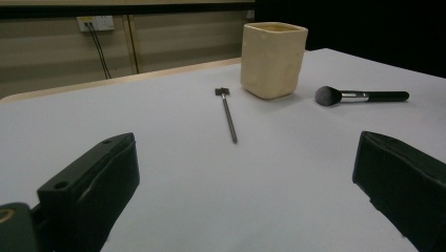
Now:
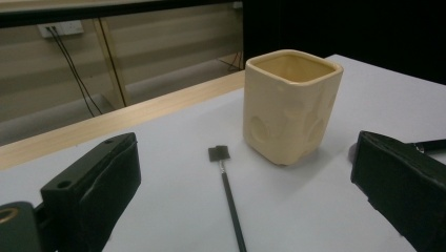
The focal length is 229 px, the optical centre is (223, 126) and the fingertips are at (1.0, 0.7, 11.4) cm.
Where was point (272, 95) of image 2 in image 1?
[259, 42]
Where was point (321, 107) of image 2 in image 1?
[291, 53]
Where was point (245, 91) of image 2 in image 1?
[242, 46]
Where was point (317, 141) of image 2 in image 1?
[291, 83]
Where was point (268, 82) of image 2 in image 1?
[257, 33]
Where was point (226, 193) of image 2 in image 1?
[225, 109]
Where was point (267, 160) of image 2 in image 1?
[256, 96]
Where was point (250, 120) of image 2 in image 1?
[245, 67]
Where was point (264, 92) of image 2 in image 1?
[254, 42]
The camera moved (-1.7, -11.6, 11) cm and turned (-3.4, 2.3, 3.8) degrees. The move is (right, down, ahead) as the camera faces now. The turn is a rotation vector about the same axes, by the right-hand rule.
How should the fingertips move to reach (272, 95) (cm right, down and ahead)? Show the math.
In image 1: (259, 42)
Lens distortion: small
Without the rotation = (259, 42) rotated by (3.4, -2.3, -3.8) degrees = (244, 25)
Disparity in y = 25 - 95 = -70 px
Pixels from centre = 25 - 126 = -101 px
Depth = (focal length × move down - pixels from centre × move ahead) / disparity = (229 × (-11.6) - (-101) × 11) / (-70) = (-2656.4 - (-1111)) / (-70) = -1545.4 / (-70) = 22.1 cm
Right of the camera = (x - centre x) × depth / focal length = (272 - 223) × 22.1 / 229 = 4.7 cm
Down from the camera = (y - centre y) × depth / focal length = (95 - 126) × 22.1 / 229 = -3.0 cm
From the fingertips = (right, down, depth) - fingertips = (4.7, -3.0, 22.1) - (1.0, 0.7, 11.4) = (3.7, -3.7, 10.7) cm
Between the fingers? no
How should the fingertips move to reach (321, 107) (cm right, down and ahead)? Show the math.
In image 1: (291, 53)
Lens distortion: small
Without the rotation = (291, 53) rotated by (3.4, -2.3, -3.8) degrees = (277, 34)
Disparity in y = 34 - 107 = -73 px
Pixels from centre = 34 - 126 = -92 px
Depth = (focal length × move down - pixels from centre × move ahead) / disparity = (229 × (-11.6) - (-92) × 11) / (-73) = (-2656.4 - (-1012)) / (-73) = -1644.4 / (-73) = 22.5 cm
Right of the camera = (x - centre x) × depth / focal length = (321 - 223) × 22.5 / 229 = 9.6 cm
Down from the camera = (y - centre y) × depth / focal length = (107 - 126) × 22.5 / 229 = -1.9 cm
From the fingertips = (right, down, depth) - fingertips = (9.6, -1.9, 22.5) - (1.0, 0.7, 11.4) = (8.6, -2.6, 11.1) cm
Between the fingers? no
